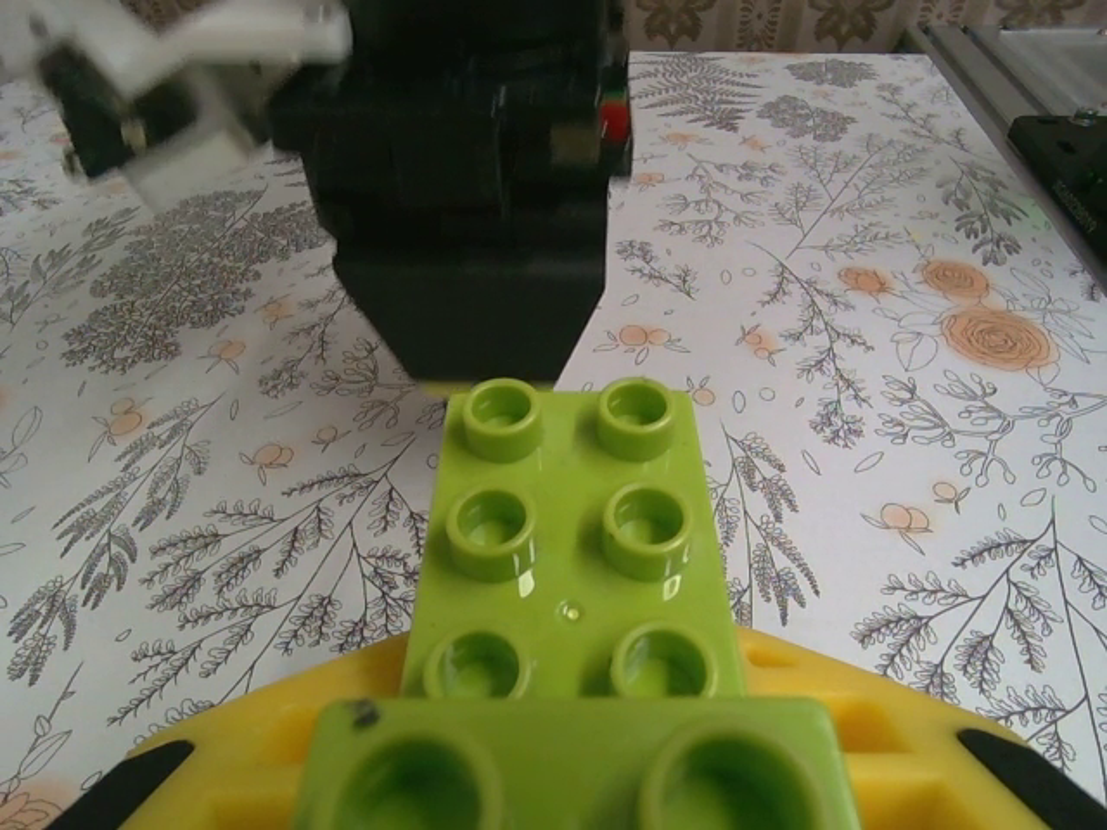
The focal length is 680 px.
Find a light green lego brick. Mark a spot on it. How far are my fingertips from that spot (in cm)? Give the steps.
Where the fingertips would meet: pixel (572, 662), depth ≈ 9.4 cm
Light green lego brick: pixel (575, 583), depth ≈ 6.9 cm
Ahead = object depth − fingertip depth = 6.9 − 9.4 = -2.5 cm
Right of the fingertips ≈ 0.0 cm
Down from the fingertips ≈ -1.7 cm
Straight-line distance = √(ahead² + right² + down²) = √((-2.5)² + 0.0² + (-1.7)²) = 3.0 cm
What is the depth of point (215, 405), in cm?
24.7
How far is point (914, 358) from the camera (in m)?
0.251
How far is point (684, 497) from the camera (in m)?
0.072
